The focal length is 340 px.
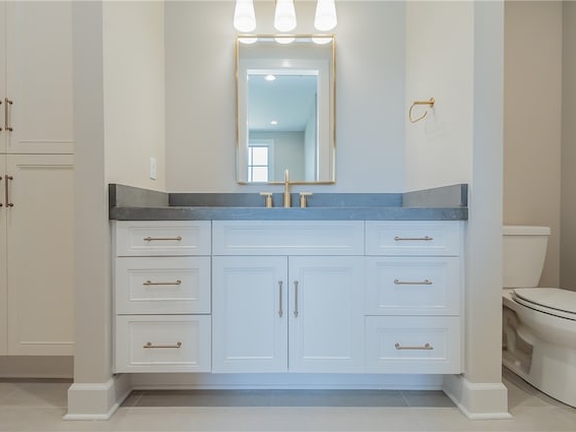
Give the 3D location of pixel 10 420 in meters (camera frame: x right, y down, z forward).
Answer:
(-1.13, 0.83, 1.40)

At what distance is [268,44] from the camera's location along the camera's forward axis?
79.1 inches

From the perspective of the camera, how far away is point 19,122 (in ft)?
5.53

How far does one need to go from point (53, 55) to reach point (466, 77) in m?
1.93

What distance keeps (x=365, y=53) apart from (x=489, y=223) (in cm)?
121

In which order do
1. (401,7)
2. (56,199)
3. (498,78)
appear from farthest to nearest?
(401,7)
(56,199)
(498,78)

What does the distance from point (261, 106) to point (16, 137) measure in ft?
4.10

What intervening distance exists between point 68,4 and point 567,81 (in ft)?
9.09

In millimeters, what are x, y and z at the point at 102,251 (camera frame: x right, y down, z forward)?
(-756, 145, 1397)

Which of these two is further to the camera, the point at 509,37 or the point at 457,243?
the point at 509,37

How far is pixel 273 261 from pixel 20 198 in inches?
51.0

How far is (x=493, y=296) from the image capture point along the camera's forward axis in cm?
141

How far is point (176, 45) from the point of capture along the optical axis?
199cm

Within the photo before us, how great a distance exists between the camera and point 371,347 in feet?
4.74

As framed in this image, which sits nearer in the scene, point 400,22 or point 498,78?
point 498,78

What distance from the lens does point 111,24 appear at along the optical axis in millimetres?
1434

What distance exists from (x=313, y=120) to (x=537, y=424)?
5.74ft

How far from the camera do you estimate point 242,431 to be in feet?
4.31

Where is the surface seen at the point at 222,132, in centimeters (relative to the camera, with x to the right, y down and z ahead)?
(-38, -49, 203)

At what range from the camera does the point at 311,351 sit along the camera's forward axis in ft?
4.76

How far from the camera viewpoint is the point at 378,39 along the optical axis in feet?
6.58

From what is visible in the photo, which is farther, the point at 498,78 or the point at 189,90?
the point at 189,90

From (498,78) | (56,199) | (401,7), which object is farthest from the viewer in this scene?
(401,7)
